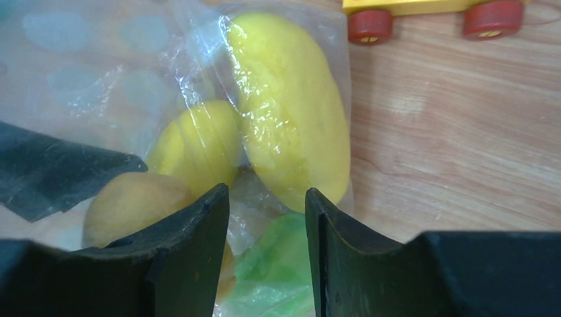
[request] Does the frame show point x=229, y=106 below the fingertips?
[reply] nope
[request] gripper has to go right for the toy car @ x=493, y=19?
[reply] yep
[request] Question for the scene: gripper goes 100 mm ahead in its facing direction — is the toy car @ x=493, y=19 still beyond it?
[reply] nope
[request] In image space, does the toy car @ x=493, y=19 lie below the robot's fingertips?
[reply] nope
